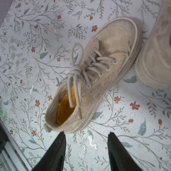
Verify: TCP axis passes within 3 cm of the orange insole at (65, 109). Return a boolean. false
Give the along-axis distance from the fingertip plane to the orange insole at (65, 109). 79 mm
